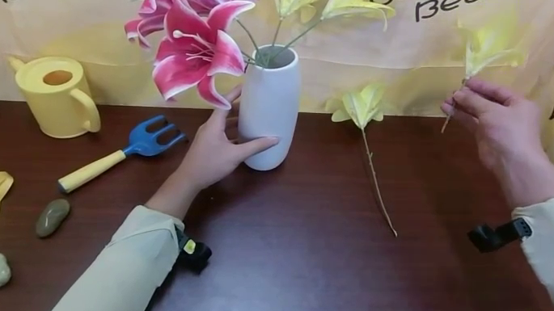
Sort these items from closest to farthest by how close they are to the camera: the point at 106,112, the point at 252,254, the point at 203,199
the point at 252,254 < the point at 203,199 < the point at 106,112

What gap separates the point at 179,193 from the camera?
462 millimetres

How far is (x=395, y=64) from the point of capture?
0.64 metres

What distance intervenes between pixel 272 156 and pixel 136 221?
0.23 m

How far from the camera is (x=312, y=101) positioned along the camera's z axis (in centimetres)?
69.6

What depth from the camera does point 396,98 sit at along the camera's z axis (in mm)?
707

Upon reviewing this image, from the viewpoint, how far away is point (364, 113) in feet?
2.17

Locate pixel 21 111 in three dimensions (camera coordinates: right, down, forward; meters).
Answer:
(-0.469, -0.088, 0.674)

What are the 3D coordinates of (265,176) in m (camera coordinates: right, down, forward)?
(-0.019, 0.039, 0.635)

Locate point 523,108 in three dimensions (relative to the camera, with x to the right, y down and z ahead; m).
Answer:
(0.292, -0.062, 0.465)

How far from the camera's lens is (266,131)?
20.91 inches

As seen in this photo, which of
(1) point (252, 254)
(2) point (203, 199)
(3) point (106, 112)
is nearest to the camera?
(1) point (252, 254)

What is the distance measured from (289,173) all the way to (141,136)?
0.832 ft

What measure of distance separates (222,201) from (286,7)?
0.32 meters

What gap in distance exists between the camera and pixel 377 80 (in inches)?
26.03

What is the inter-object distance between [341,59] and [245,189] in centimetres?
28.5

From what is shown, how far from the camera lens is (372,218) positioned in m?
0.60

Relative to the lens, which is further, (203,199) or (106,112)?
(106,112)

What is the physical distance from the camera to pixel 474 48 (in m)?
0.52

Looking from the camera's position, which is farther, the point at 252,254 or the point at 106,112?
the point at 106,112

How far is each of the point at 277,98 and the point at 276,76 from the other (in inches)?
1.55

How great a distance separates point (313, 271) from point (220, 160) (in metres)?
0.21
